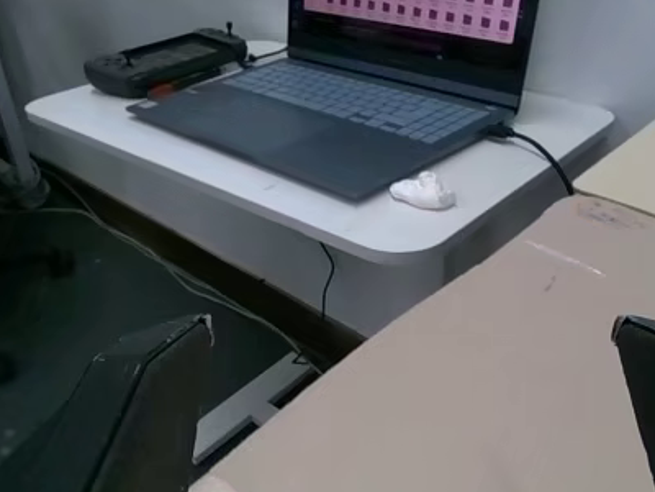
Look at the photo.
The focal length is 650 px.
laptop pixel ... column 374, row 82
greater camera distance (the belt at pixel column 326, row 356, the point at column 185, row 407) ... No belt in view
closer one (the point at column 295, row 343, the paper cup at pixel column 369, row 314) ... No paper cup visible
